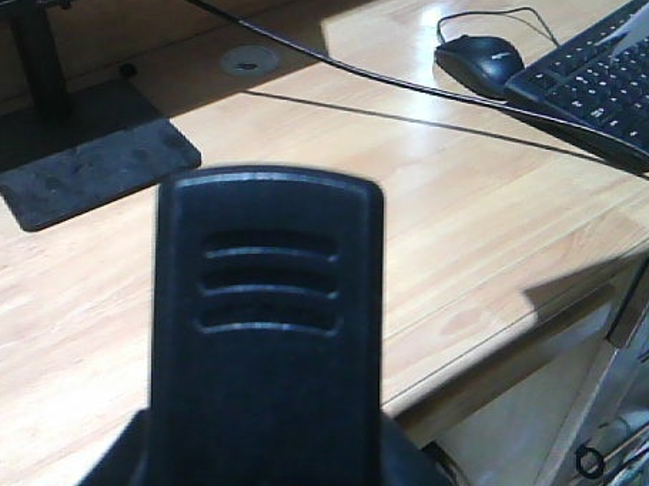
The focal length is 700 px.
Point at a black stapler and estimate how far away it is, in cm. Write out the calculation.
Position in the image: (266, 395)
Edge pixels: (150, 407), (379, 412)
Span in pixels = √((379 - 150)² + (412 - 407)²) = 229 px
Physical span ≈ 3.1 cm
Distance = focal length × physical span / span in pixels = 700 × 3.1 / 229 = 9.5 cm
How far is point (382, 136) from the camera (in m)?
0.681
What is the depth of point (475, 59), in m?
0.711
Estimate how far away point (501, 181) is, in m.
0.624
